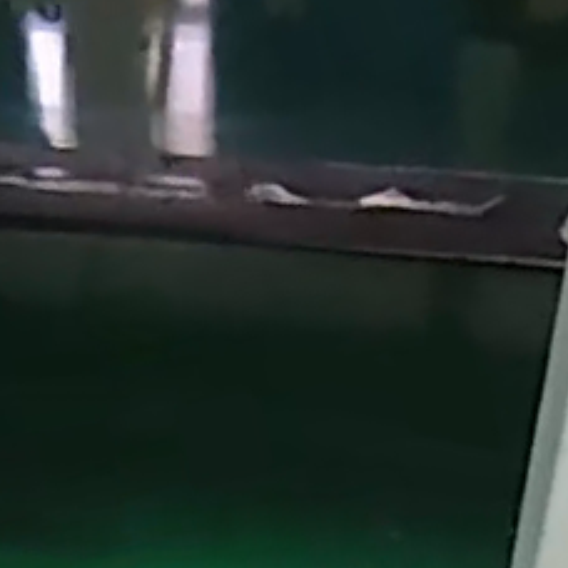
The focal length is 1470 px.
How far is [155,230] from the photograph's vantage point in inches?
32.95

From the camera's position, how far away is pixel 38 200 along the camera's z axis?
2.758 feet

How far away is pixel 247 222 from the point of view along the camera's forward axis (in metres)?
0.835

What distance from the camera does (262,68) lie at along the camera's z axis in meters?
1.890
